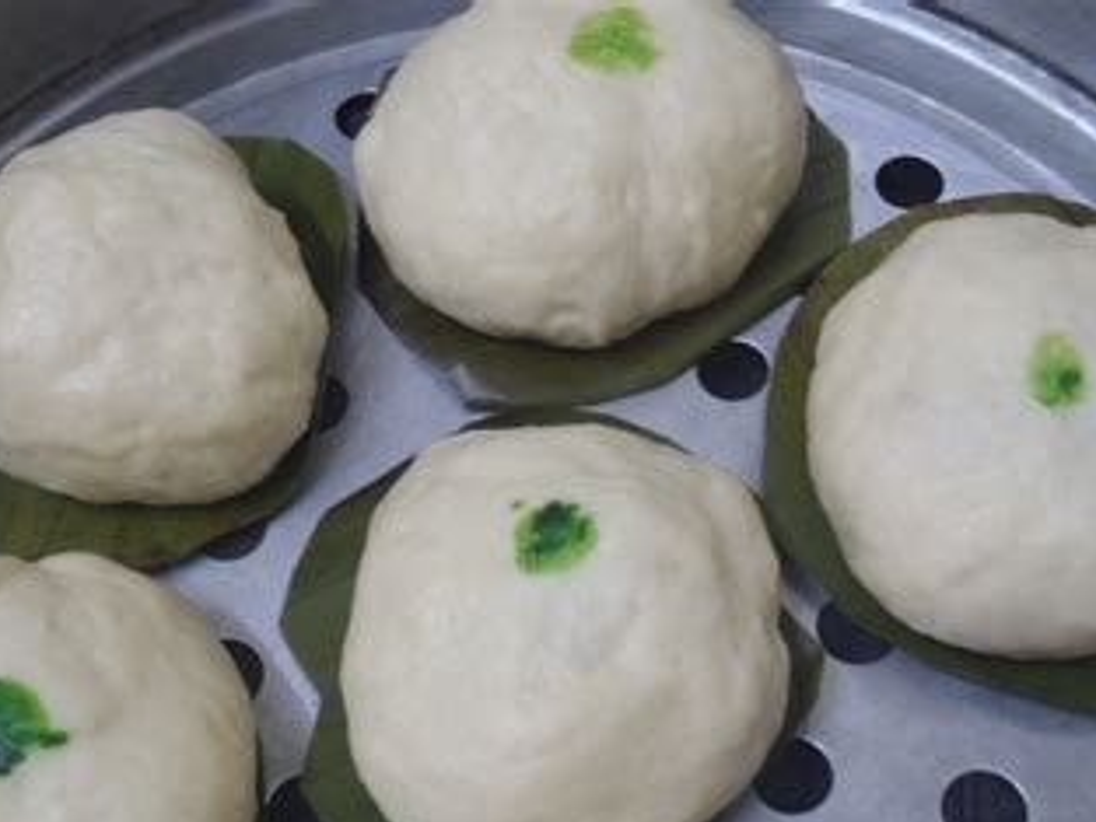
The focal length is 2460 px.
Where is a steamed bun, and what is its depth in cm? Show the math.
Position in the image: (131, 316)
Opposite edges: (40, 148), (225, 494)
Span in pixels = √((225 − 40)² + (494 − 148)²) = 392 px
Real span ≈ 7.5 cm
Distance from the camera = focal length × real span / span in pixels = 2460 × 7.5 / 392 = 47.1 cm
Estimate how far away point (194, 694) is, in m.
0.45
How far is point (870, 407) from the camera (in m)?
0.47
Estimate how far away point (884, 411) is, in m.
0.47
